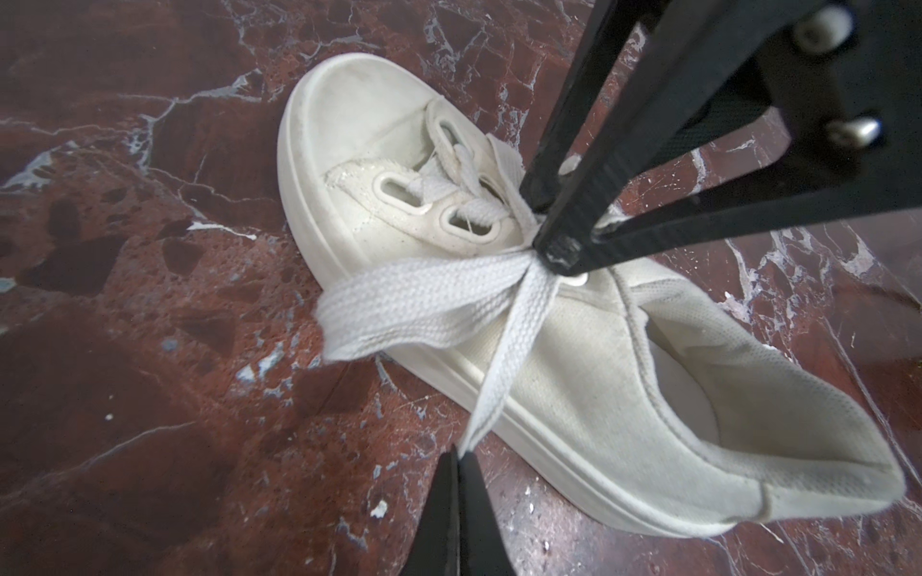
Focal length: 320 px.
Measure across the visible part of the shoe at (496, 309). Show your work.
Actual span ≈ 20.8 cm
Opposite edges: (278, 148), (779, 518)
Span in the image = √((779 - 278)² + (518 - 148)²) = 623 px
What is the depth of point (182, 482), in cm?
11.4
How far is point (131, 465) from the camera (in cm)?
11.2
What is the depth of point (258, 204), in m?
0.157
